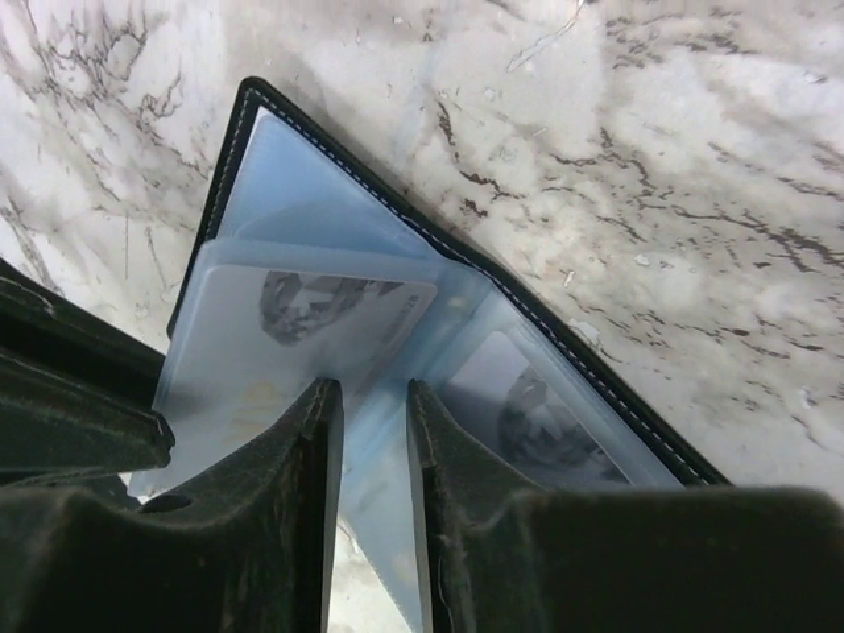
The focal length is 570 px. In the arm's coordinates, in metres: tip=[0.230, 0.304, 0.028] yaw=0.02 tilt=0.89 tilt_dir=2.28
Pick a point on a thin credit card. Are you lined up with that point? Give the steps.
Thin credit card: at (504, 405)
Spot straight below the gripper: (392, 384)
Gap right in the image ≈ 0.032 m
Gap up in the image ≈ 0.001 m
Image right, in the arm's axes = (cos(yaw), sin(yaw)) = (cos(0.02), sin(0.02)) = (1.000, 0.020)
Image up, in the arm's axes = (-sin(yaw), cos(yaw)) = (-0.020, 1.000)
Move = gap right * image right + gap up * image up = 0.032 * (1.000, 0.020) + 0.001 * (-0.020, 1.000) = (0.032, 0.002) m
Goal = tip + move = (0.230, 0.304) + (0.032, 0.002) = (0.262, 0.306) m
Length of the move = sqrt(0.032^2 + 0.002^2) = 0.032 m
Lined up (within 0.02 m)? 0.032 >= 0.02, so no
